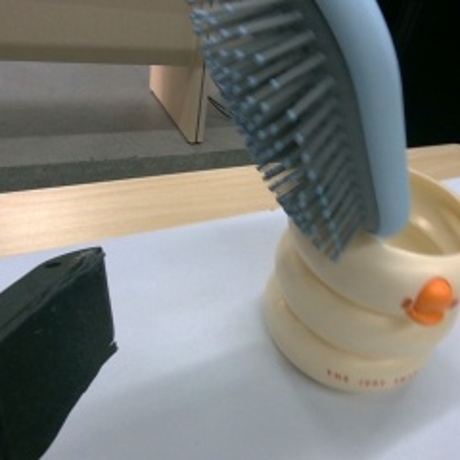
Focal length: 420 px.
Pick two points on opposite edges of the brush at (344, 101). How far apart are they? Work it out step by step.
Physical size ~ 4.7 cm
Edges: (245, 136), (399, 83)
Size in the image = sqrt((399 - 245)**2 + (136 - 83)**2) = 163 px
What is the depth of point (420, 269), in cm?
17.2
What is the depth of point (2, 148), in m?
1.451
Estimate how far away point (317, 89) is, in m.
0.107
